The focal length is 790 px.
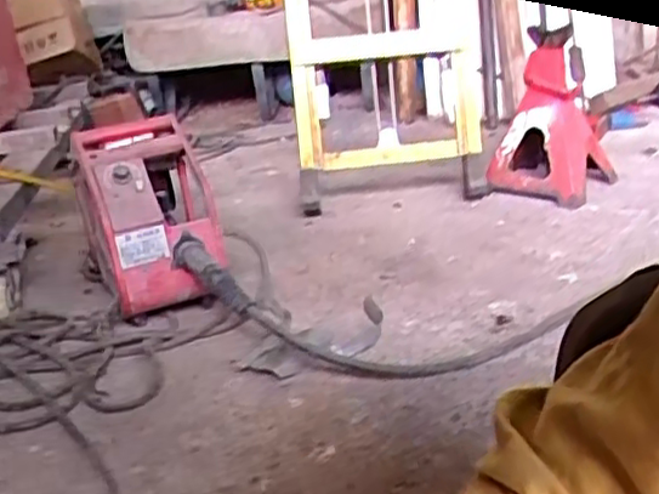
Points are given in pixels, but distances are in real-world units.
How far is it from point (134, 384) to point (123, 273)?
0.191 meters

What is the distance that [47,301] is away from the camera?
149.0cm

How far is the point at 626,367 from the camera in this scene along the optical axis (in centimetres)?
30.9

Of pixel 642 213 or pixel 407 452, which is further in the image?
pixel 642 213

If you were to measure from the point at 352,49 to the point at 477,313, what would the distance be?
2.165ft

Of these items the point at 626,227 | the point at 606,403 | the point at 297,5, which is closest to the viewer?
the point at 606,403

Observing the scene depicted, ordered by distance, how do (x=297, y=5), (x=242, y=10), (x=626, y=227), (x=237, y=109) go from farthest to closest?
(x=237, y=109)
(x=242, y=10)
(x=297, y=5)
(x=626, y=227)

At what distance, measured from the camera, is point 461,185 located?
71.47 inches

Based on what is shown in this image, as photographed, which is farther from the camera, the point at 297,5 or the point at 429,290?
the point at 297,5

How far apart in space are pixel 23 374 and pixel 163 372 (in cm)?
23.8

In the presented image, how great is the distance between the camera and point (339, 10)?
204.7 cm

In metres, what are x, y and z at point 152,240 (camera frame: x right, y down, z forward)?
(-0.287, -0.010, 1.285)

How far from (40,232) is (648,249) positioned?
1.370 metres

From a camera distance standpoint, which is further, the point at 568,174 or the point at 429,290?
the point at 568,174

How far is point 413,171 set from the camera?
176.8 cm

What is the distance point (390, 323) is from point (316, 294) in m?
0.204

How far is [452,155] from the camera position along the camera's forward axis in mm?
1747

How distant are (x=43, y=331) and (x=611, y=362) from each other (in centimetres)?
124.5

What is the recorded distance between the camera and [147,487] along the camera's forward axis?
38.62 inches

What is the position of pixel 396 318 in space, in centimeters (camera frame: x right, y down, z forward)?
(11.2, 12.0, 132.8)

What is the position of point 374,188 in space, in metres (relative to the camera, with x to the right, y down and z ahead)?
(0.106, -0.138, 1.876)

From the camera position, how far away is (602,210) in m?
1.668

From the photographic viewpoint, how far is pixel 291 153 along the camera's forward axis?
2283 millimetres
